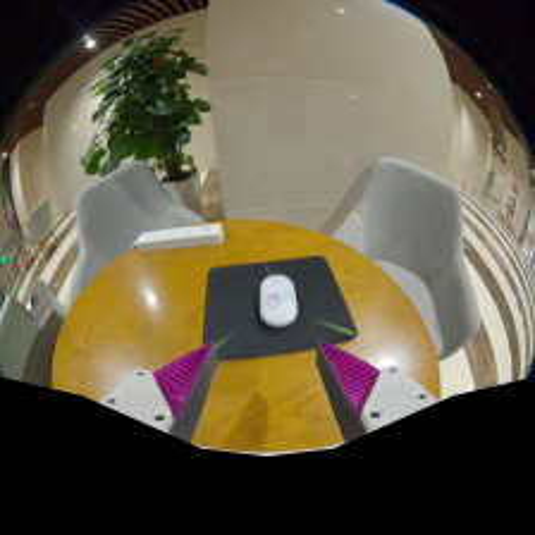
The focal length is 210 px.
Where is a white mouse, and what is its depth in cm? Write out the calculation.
Position in the image: (278, 292)
Edges: (261, 300), (294, 300)
Size in pixels = 294 - 261 = 33 px
Actual size ~ 5.4 cm
Depth = focal length * actual size / size in pixels = 210 * 5.4 / 33 = 34.4 cm
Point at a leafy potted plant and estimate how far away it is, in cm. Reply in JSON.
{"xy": [146, 111], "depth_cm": 85.2}
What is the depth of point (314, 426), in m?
0.210
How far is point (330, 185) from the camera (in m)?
0.921
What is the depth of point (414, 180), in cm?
69.8
